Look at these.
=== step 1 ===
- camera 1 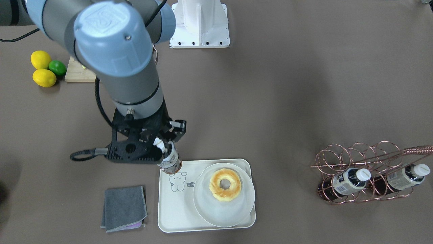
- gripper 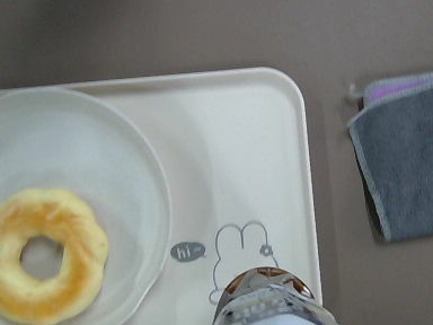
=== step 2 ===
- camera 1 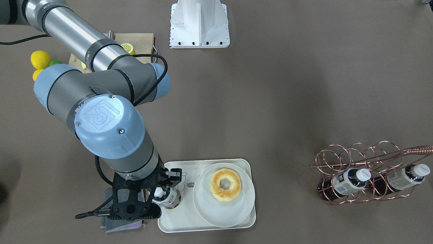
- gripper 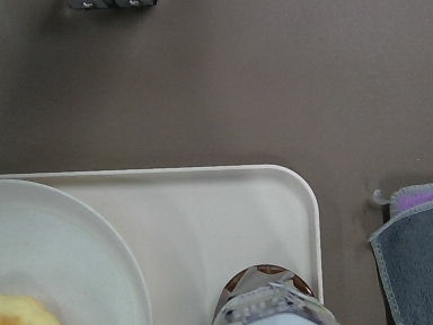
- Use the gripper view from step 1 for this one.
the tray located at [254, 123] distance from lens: 43 centimeters.
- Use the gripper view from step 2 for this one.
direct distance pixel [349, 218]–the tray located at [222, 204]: 9 centimeters.
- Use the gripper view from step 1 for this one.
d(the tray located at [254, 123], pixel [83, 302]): 19 centimeters.
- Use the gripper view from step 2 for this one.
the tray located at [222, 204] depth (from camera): 37 centimeters.
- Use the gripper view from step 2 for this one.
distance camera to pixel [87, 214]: 35 centimeters.
